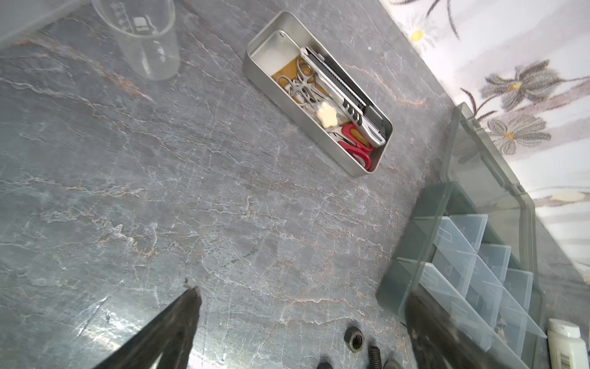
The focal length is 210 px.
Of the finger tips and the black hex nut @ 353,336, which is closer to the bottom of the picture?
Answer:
the black hex nut @ 353,336
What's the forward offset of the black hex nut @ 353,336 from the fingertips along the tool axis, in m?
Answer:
0.077 m
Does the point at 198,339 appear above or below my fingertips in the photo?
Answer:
below
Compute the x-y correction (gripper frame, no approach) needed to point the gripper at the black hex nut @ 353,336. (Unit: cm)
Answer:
6.2 cm right, then 17.1 cm down
